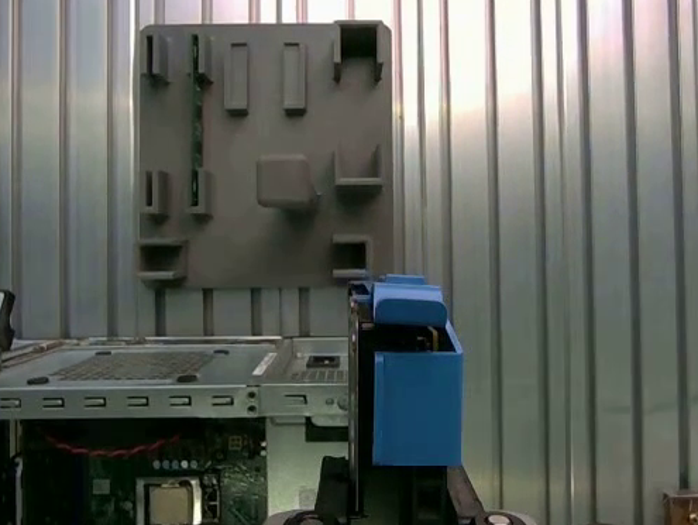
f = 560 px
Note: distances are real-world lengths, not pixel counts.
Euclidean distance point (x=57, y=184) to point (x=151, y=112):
0.099 m
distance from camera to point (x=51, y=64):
0.460 m
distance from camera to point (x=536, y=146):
0.464 m
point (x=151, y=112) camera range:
0.454 m
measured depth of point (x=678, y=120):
0.464 m
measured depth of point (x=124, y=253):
0.462 m
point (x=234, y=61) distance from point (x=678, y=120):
0.377 m
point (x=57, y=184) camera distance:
0.461 m
